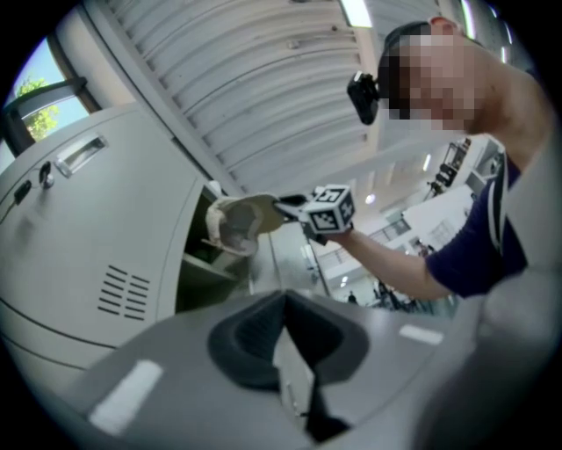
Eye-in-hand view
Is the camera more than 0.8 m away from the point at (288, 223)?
no
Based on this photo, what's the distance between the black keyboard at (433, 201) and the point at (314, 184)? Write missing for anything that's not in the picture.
missing
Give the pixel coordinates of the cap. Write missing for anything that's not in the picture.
(238, 224)
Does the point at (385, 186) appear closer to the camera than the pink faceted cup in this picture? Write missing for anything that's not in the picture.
missing
